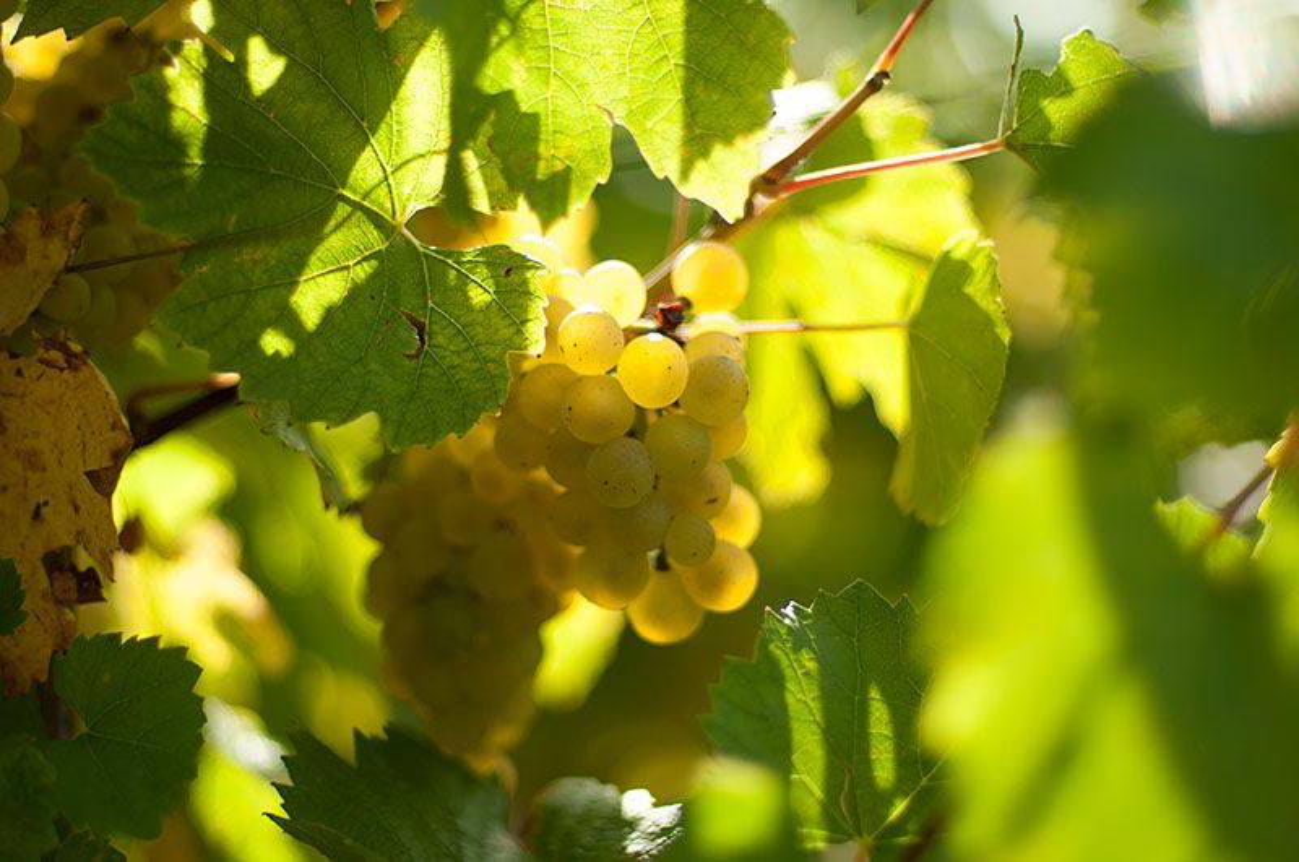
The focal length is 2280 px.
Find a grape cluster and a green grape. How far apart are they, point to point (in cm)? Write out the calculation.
Grape cluster: at (643, 440), depth ≈ 43.4 cm
Green grape: at (723, 580), depth ≈ 44.2 cm
Difference in the image plane ≈ 3.1 cm
Depth difference = 44.2 - 43.4 = 0.8 cm
Straight-line distance = √(difference in the image plane² + depth difference²) = √(3.1² + 0.8²) = 3.2 cm
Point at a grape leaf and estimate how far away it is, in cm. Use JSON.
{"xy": [887, 289], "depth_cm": 51.6}
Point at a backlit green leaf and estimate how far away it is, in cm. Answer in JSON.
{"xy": [835, 718], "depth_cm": 39.0}
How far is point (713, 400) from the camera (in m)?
0.425
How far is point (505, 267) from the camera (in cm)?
40.7
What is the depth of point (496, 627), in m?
0.461
